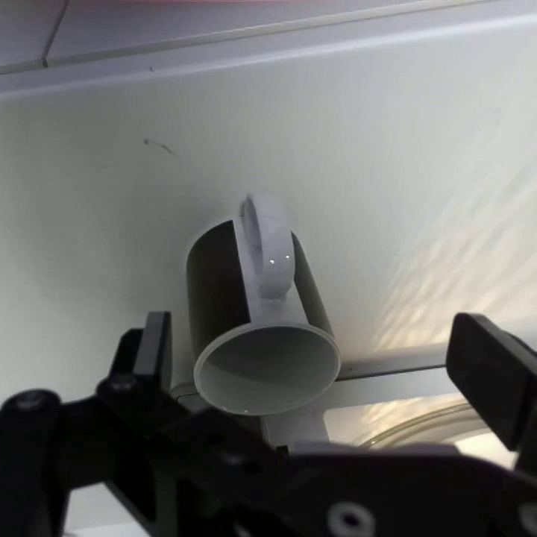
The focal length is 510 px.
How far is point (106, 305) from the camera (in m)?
0.393
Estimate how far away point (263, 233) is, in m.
0.272
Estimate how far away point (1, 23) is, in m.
0.374
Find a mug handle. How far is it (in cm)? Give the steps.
Pixel: (265, 226)
Edges: (258, 194), (283, 298)
Apparent size = sqrt((283 - 258)**2 + (298 - 194)**2) = 107 px
Actual size ~ 6.3 cm
Depth = focal length * actual size / apparent size = 510 * 6.3 / 107 = 30.0 cm
